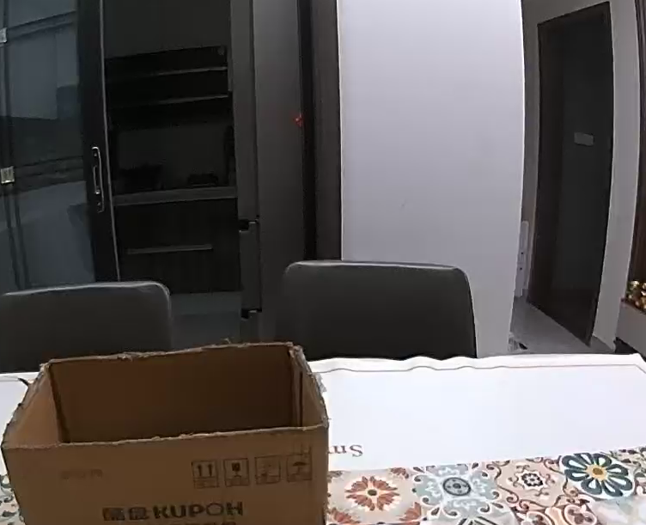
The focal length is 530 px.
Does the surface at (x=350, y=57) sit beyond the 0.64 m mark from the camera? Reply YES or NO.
YES.
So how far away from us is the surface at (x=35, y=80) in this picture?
1.52 m.
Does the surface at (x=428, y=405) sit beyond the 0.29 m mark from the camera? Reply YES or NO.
YES.
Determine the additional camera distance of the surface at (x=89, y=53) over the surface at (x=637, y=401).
0.82 m.
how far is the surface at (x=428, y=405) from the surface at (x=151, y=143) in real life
3.24 m.
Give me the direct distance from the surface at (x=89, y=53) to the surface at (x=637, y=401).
1.71 m.
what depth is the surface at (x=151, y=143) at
3.47 m.
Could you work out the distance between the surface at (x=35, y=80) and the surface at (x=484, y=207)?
1.51 m.
